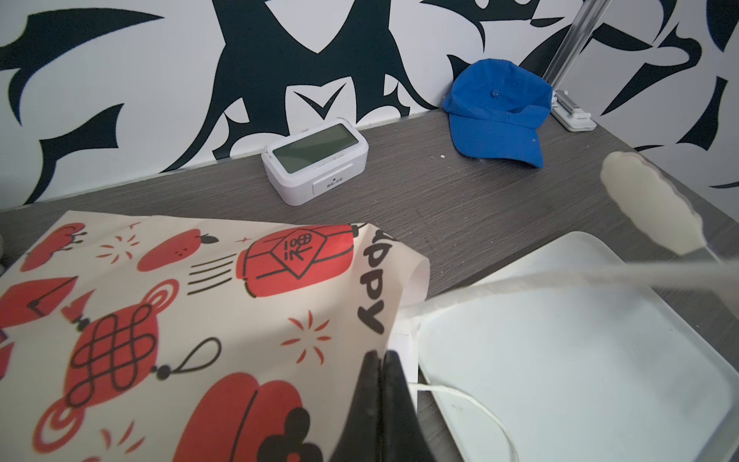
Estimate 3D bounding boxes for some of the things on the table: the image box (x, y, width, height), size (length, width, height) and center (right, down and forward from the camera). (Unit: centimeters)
- white digital clock: [261, 118, 107, 88], [13.4, 7.7, 4.9], [-7.3, -8.6, 36.1] cm

